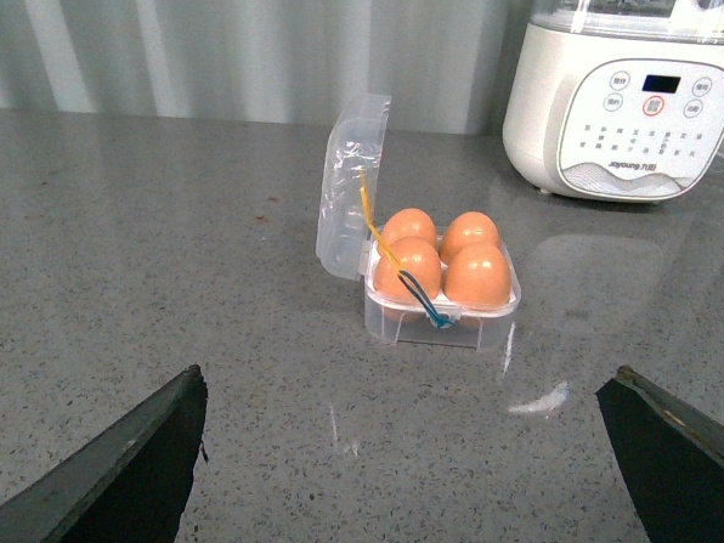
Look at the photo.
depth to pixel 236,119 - 76 cm
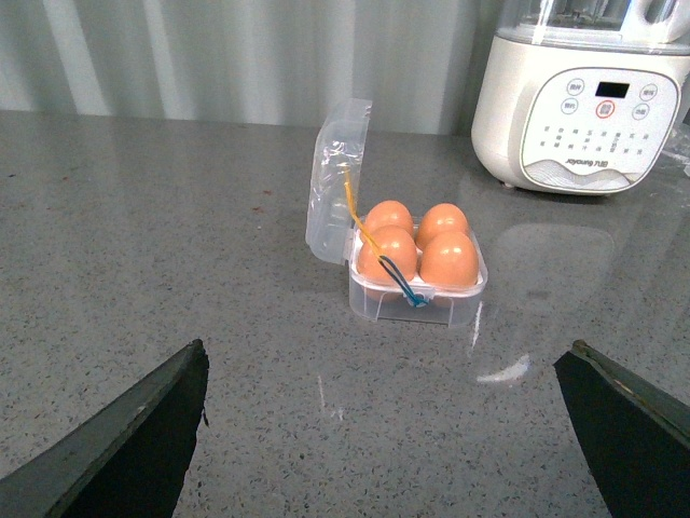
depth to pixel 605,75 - 43 cm
